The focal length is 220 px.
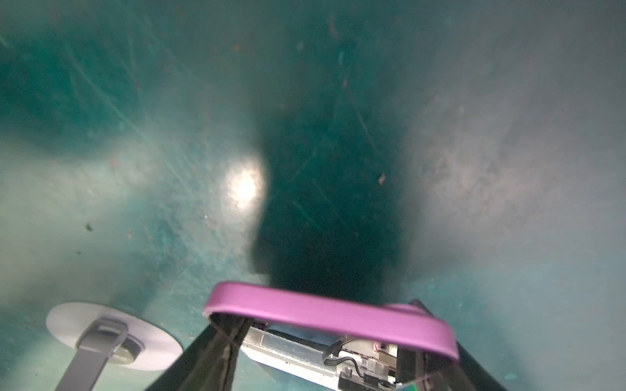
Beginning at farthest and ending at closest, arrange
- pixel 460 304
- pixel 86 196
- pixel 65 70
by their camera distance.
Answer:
1. pixel 460 304
2. pixel 86 196
3. pixel 65 70

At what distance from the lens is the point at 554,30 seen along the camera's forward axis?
52 mm

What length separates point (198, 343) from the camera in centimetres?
6.7

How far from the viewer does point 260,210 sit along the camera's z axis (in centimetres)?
8.4

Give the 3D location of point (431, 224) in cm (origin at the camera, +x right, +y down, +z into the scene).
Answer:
(4.1, 1.3, 8.3)

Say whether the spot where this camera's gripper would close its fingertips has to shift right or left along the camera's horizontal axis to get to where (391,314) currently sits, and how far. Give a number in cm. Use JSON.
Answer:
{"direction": "right", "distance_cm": 1.8}

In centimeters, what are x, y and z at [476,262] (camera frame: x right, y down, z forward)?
(6.4, 2.9, 9.3)

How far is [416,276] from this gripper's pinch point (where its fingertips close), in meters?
0.045

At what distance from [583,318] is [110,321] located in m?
0.265

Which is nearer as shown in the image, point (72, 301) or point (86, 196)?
point (86, 196)

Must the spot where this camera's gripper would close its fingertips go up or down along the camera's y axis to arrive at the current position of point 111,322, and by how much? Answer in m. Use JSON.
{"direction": "down", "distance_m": 0.027}

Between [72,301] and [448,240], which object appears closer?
[448,240]

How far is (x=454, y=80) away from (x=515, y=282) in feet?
0.308

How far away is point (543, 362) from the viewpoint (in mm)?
136

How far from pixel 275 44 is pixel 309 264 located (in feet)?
0.260

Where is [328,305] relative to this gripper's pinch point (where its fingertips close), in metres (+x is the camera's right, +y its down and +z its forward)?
(0.002, -0.023, -0.039)

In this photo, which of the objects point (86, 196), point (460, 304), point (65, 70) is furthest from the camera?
point (460, 304)

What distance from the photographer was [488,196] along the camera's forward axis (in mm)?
76

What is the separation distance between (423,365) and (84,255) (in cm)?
15.4

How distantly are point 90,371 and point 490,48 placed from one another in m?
0.228

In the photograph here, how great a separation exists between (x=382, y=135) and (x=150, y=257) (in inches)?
4.53

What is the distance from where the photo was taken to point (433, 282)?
0.332 feet

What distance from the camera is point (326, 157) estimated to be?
0.072 metres

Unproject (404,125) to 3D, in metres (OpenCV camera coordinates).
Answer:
(0.024, -0.017, 0.065)

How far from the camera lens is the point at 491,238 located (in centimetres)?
8.6

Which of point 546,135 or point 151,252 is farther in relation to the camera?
point 151,252

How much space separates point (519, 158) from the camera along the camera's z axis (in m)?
0.068
